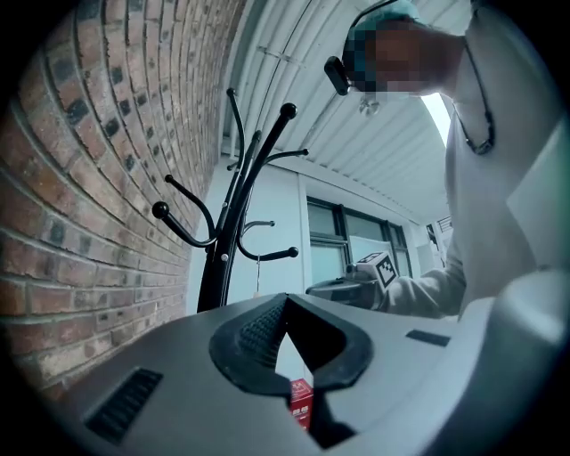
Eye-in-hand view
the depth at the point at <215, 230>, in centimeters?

around 22.7 centimeters

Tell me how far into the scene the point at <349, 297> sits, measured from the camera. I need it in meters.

around 0.219 meters

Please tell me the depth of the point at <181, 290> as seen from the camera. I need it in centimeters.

around 78.1 centimeters

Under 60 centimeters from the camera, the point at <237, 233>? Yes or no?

yes

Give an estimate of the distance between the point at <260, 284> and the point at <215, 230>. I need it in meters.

around 1.131 meters

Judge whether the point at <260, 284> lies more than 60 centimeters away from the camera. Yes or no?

yes

